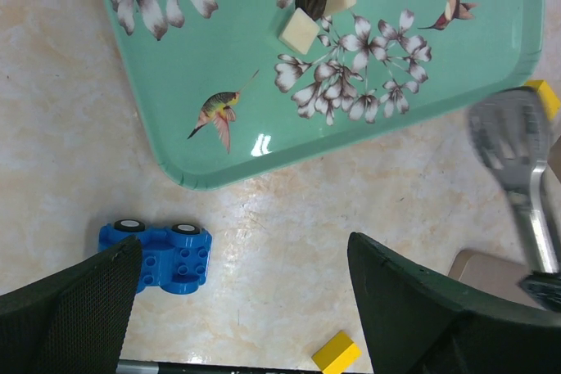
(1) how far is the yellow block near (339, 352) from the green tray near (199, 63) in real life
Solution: ~34.6 centimeters
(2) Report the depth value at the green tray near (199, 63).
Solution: Its depth is about 29.1 centimeters.
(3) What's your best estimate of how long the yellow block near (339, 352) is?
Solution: Maybe 4.8 centimeters.
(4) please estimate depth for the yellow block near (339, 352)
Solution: Approximately 40.8 centimeters.
